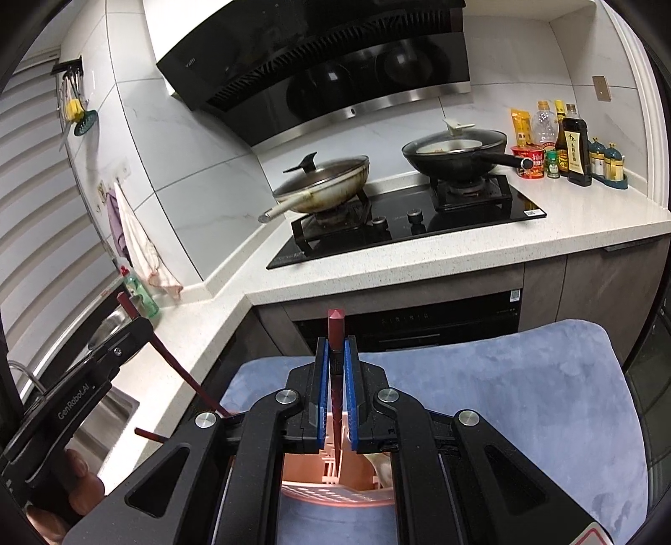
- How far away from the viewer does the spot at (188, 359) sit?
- About 48.5 centimeters.
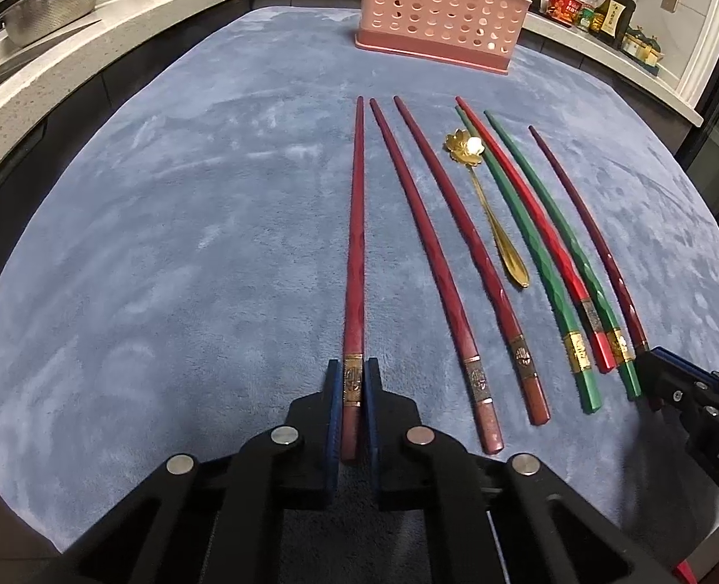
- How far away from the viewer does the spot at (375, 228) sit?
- About 16.6 centimeters.
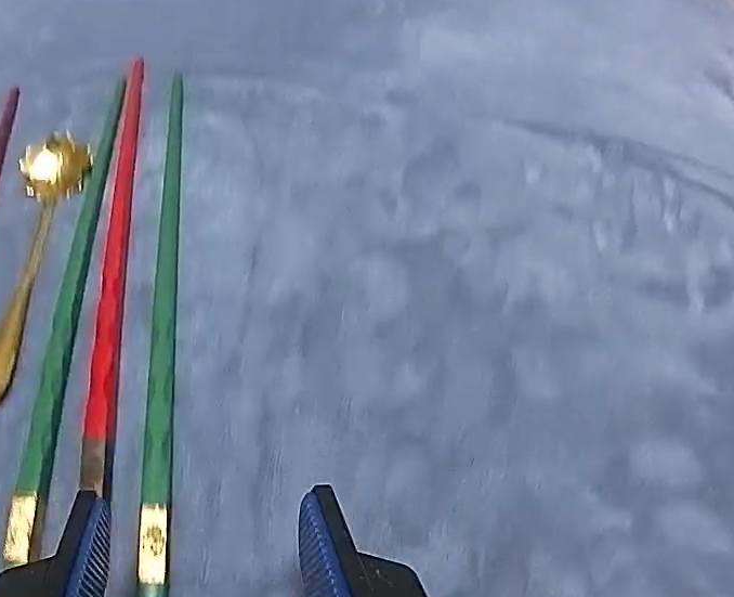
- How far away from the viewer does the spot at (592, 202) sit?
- About 24.9 centimeters.
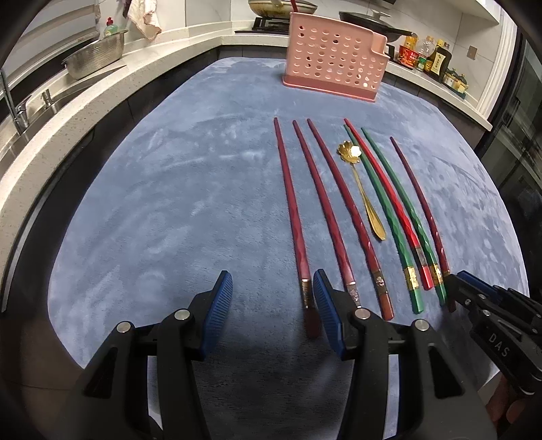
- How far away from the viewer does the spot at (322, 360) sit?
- About 10.8 centimeters.
